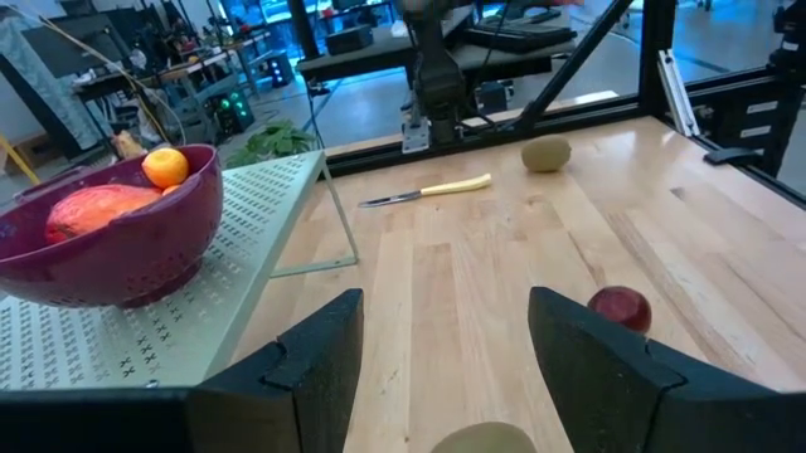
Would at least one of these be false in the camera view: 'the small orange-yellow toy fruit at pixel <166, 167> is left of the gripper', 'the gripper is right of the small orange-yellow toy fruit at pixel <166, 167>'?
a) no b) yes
a)
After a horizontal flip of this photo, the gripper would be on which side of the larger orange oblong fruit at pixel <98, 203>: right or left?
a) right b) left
b)
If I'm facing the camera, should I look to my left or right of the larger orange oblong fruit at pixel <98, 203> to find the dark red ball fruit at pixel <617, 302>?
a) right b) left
b)
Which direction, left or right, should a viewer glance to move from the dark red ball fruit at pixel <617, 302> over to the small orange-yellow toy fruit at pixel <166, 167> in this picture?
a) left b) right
a)
